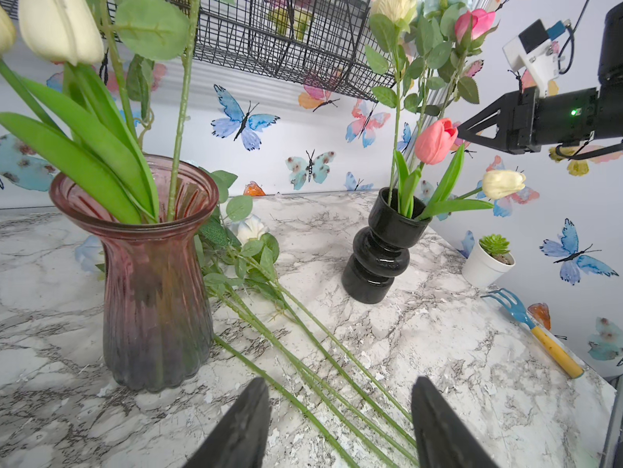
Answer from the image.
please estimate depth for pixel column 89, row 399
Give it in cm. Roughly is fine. Roughly 28 centimeters.
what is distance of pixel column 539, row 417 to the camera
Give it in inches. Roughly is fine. Roughly 15 inches.
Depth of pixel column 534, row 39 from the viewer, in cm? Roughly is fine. Roughly 30 centimeters.
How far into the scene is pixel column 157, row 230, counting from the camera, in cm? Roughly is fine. Roughly 18 centimeters.
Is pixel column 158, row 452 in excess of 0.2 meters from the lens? Yes.
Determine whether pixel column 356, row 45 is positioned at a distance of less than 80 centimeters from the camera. Yes.
